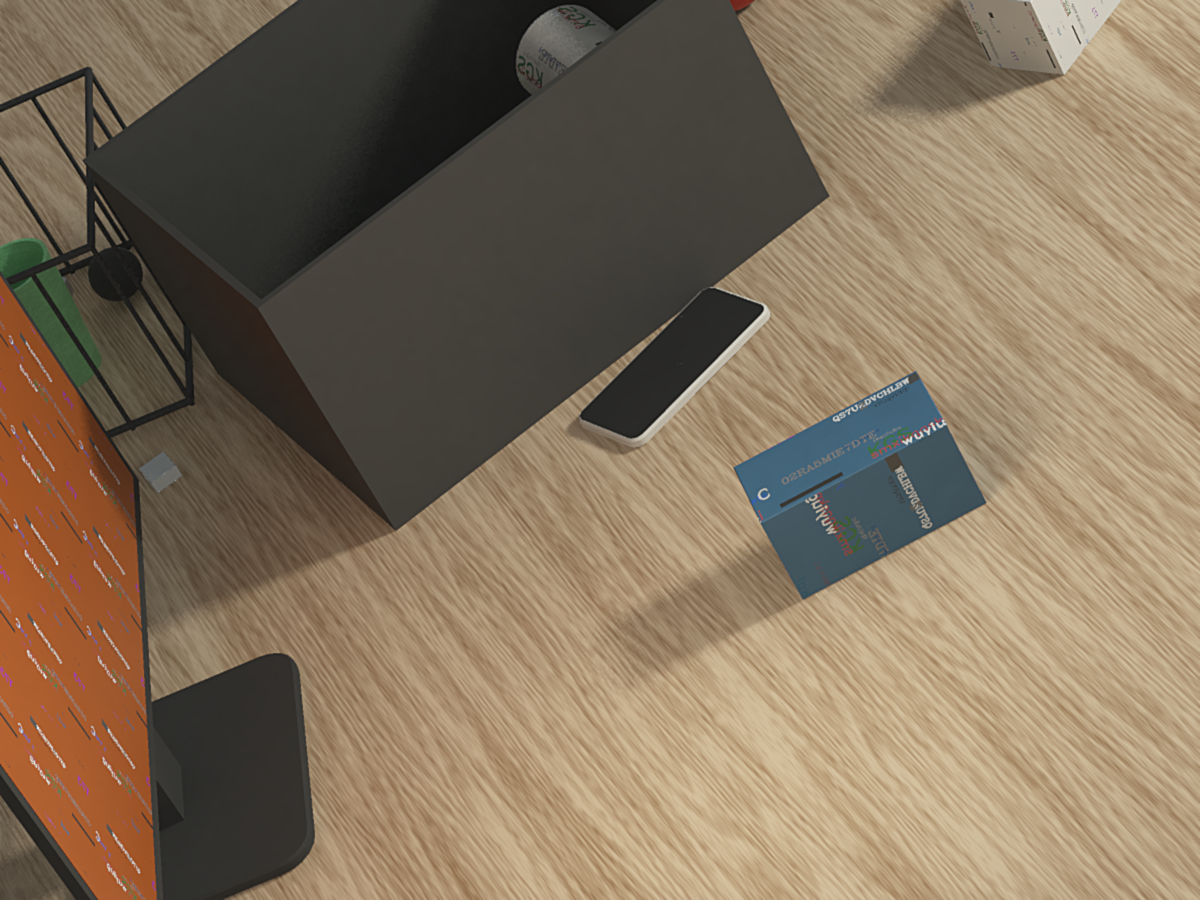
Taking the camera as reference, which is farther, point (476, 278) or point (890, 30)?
point (890, 30)

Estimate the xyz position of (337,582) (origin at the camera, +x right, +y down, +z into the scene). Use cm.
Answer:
(-18.5, 9.3, 339.7)

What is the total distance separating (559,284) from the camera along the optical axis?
339.8 cm

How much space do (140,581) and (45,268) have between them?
303 millimetres

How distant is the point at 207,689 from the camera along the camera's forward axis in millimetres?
3353

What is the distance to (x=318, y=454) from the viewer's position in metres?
3.485

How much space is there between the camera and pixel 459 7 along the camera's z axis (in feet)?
11.873

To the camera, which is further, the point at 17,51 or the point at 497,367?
the point at 17,51

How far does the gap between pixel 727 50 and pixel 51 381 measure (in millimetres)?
527

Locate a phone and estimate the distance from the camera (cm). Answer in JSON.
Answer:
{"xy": [674, 366], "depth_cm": 340.1}

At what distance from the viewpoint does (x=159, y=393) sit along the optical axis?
12.012 ft

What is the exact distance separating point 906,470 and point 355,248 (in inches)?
16.97

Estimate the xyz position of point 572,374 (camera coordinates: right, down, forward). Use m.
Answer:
(-0.020, -0.054, 3.434)

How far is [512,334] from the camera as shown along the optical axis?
3.395 m

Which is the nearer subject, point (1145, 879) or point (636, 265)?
point (1145, 879)

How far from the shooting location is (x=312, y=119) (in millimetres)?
3594

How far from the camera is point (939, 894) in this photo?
292.1cm

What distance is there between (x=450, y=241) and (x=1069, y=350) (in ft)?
1.434
